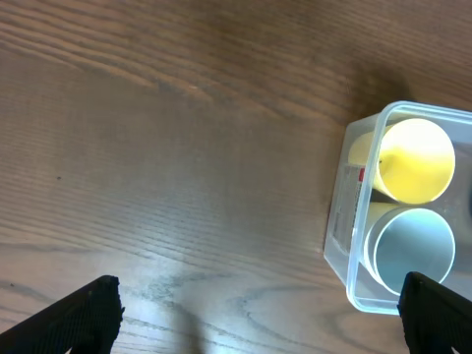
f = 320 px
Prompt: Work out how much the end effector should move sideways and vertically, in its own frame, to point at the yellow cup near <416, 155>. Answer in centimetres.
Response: Move the gripper 16.4 centimetres to the right and 4.9 centimetres down.

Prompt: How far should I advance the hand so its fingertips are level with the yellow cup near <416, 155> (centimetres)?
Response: Estimated 22.6 centimetres.

